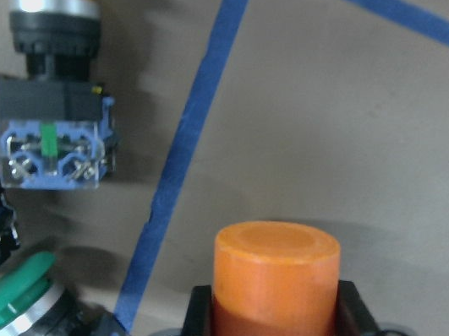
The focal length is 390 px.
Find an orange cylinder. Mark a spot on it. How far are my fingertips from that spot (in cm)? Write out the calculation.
Where the fingertips would meet: pixel (271, 306), depth ≈ 16.0 cm
Orange cylinder: pixel (276, 269), depth ≈ 12.2 cm
Forward = object depth - fingertip depth = 12.2 - 16.0 = -3.8 cm
Right of the fingertips ≈ -0.1 cm
Down from the fingertips ≈ -2.5 cm
Straight-line distance = sqrt(forward^2 + right^2 + down^2) = sqrt((-3.8)^2 + (-0.1)^2 + (-2.5)^2) = 4.5 cm
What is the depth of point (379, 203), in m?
0.184
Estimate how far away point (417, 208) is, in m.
0.186
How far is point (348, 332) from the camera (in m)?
0.121
